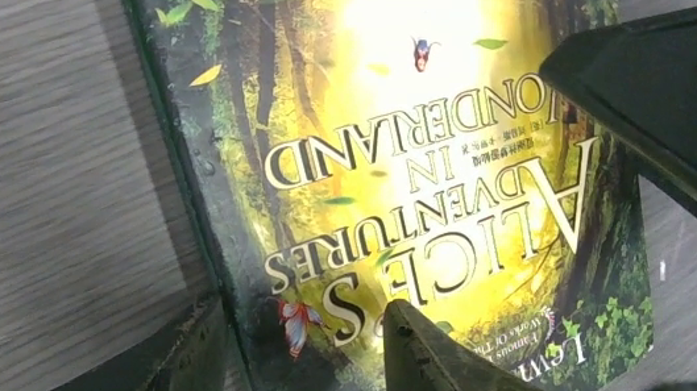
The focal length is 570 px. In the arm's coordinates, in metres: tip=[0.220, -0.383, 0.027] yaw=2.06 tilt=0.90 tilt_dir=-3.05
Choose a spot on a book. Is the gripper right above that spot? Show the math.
Book: at (399, 175)
Spot straight below the gripper: (301, 311)
Gap right in the picture: about 0.027 m
Gap up in the picture: about 0.036 m
Picture right, in the arm's axes = (cos(yaw), sin(yaw)) = (cos(2.06), sin(2.06)) = (-0.470, 0.883)
Picture up, in the arm's axes = (-sin(yaw), cos(yaw)) = (-0.883, -0.470)
Move = gap right * picture right + gap up * picture up = 0.027 * (-0.470, 0.883) + 0.036 * (-0.883, -0.470) = (-0.044, 0.007) m
New position = tip + move = (0.220, -0.383) + (-0.044, 0.007) = (0.176, -0.376) m
Distance to move = sqrt((-0.044)^2 + 0.007^2) = 0.045 m
Lined up (within 0.02 m)? 0.045 >= 0.02, so no
